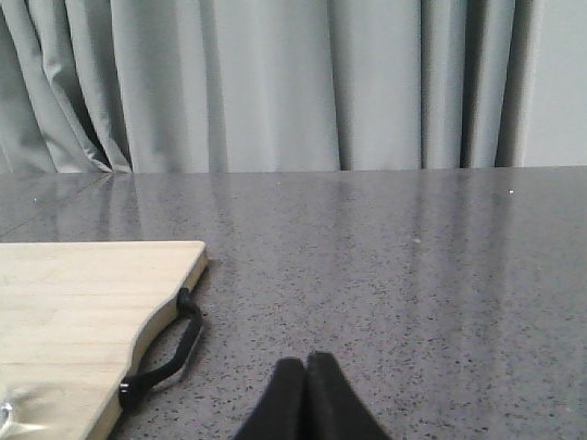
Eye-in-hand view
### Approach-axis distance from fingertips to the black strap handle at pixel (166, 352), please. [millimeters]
176 millimeters

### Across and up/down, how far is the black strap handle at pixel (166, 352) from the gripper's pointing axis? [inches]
left 3.3 inches, down 3.8 inches

